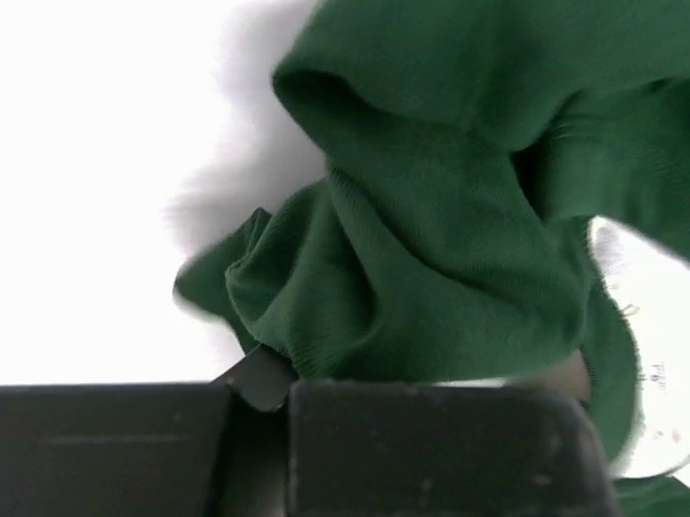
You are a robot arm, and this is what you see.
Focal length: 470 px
### Looking at this photo, would you say pixel (117, 188) is nearer to the camera than the bunched green sleeve at (452, 235)? (Y/N)
N

### distance camera pixel (342, 238)
(in mm) A rough figure will do. Just the number.
117

### What is the depth value of pixel (254, 266) in mm? A rough figure will do. Just the number.
128

### Straight-line distance, pixel (155, 86) to the bunched green sleeve at (452, 235) in mm? A rough figure will do. Just the number.
87

### the depth at pixel (372, 230) in mm? A rough figure will do. Just the number.
109

